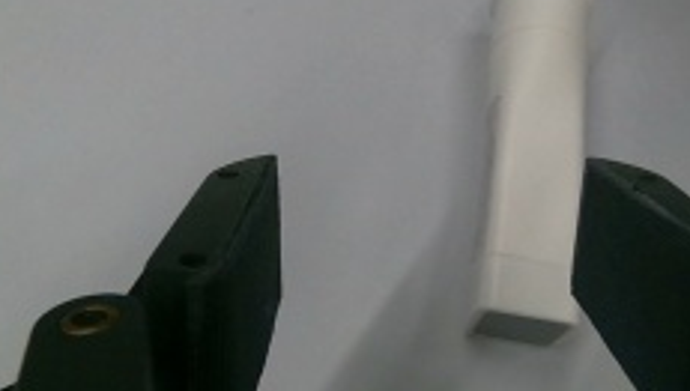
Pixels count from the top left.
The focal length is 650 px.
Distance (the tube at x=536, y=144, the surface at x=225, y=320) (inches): 3.5
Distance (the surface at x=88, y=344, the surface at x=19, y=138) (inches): 4.5
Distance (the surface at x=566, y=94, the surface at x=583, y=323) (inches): 2.0
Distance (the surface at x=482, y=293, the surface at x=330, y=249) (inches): 1.5
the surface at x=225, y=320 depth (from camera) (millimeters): 71
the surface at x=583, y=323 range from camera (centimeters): 14.1
